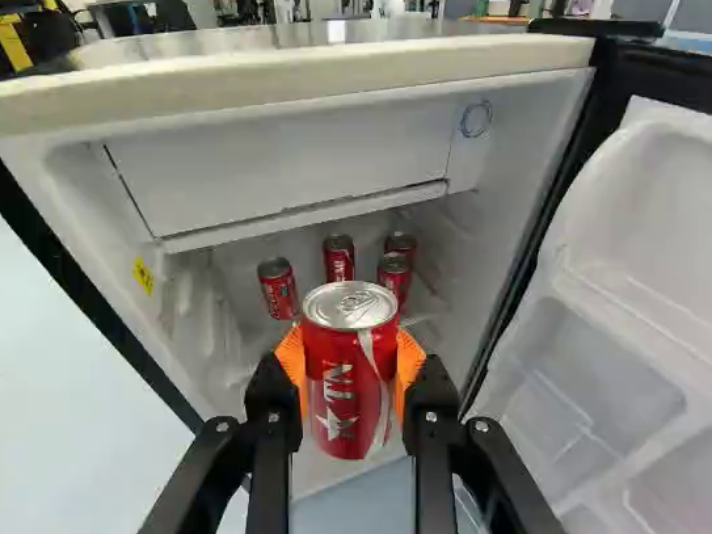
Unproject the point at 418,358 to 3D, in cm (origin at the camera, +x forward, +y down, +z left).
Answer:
(16.1, 4.9, -3.3)

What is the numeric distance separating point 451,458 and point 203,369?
35.8 cm

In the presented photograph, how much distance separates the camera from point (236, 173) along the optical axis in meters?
0.30

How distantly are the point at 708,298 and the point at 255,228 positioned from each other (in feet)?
1.32

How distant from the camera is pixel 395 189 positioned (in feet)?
1.28

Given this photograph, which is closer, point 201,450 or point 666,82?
point 201,450

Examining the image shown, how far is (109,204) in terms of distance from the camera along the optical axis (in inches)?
10.10

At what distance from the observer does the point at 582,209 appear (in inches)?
9.97

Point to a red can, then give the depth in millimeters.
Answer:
[350, 399], 166 millimeters

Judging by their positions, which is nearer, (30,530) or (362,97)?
(362,97)

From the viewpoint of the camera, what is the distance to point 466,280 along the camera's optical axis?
48.9cm

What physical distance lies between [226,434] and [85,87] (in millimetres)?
192

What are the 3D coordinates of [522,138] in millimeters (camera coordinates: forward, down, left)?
(337, -134, -175)

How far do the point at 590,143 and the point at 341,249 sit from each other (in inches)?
14.30

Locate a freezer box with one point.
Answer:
(278, 164)

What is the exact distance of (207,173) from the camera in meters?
0.29

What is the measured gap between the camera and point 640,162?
23.9cm

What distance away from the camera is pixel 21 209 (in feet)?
0.63

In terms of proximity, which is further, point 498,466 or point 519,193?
point 519,193
